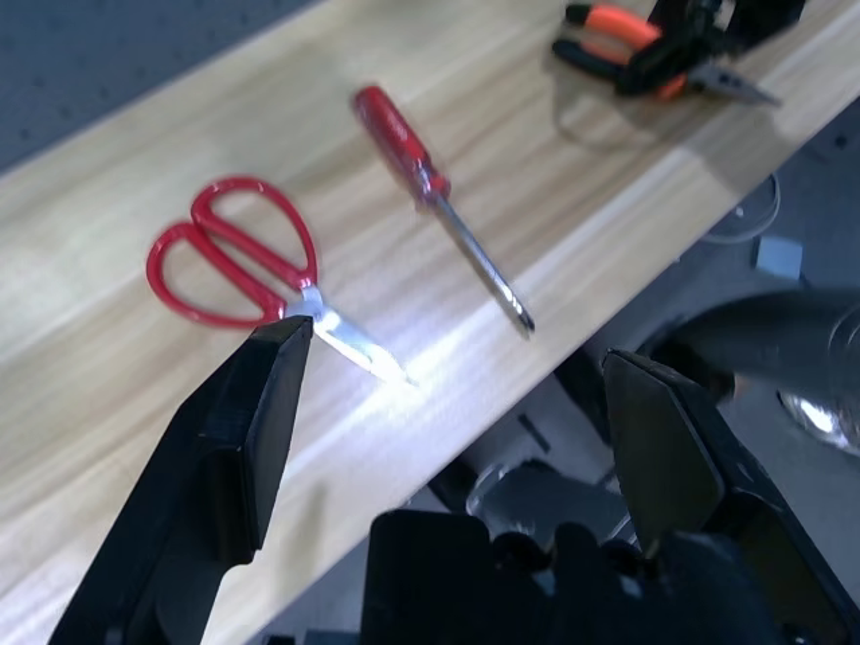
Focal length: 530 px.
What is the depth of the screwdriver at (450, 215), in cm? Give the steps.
True size ≈ 18.2 cm
Edges: (360, 90), (532, 330)
Apparent size = √((532 - 360)² + (330 - 90)²) = 295 px
Depth = focal length · true size / apparent size = 530 · 18.2 / 295 = 32.7 cm
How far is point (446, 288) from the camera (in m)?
0.309
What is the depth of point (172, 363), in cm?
29.3
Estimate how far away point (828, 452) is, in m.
0.894
